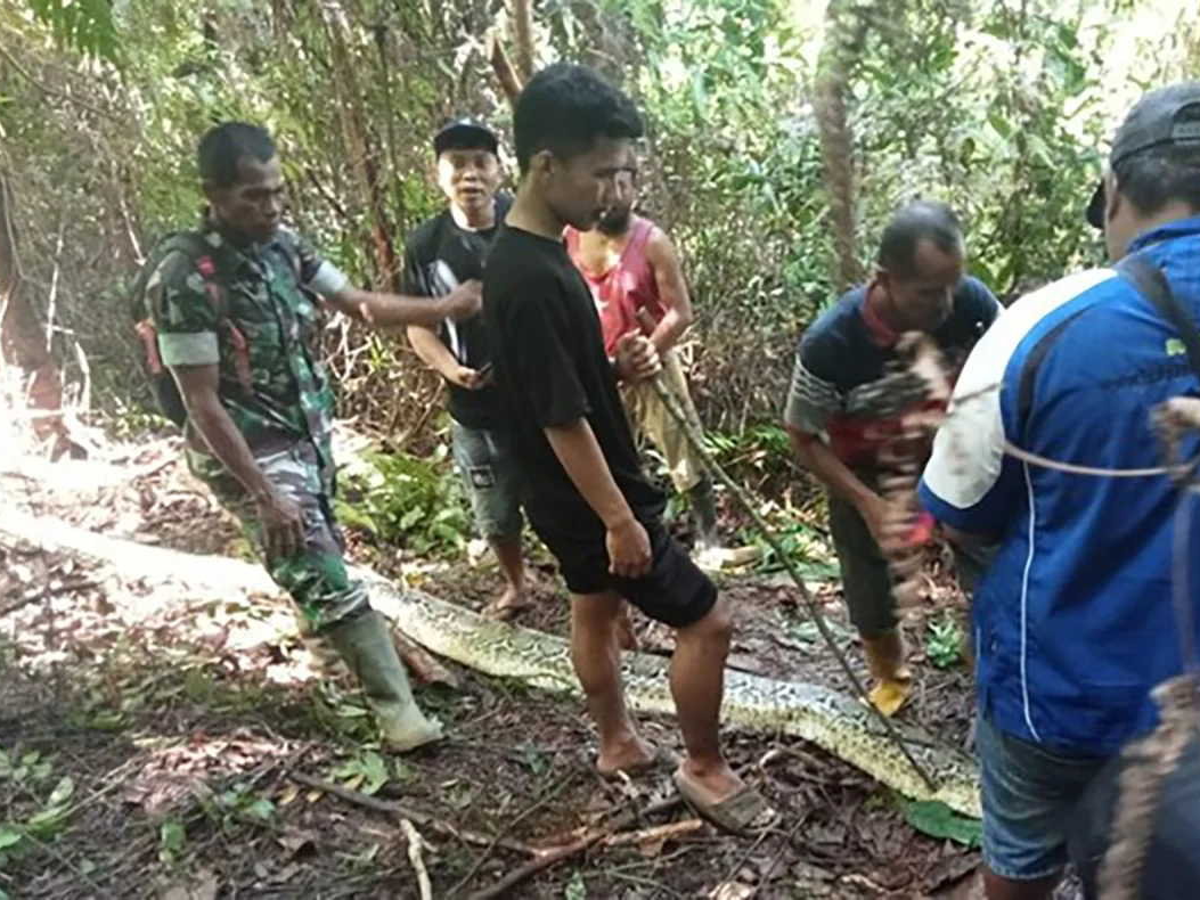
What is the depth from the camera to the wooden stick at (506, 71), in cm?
432.4
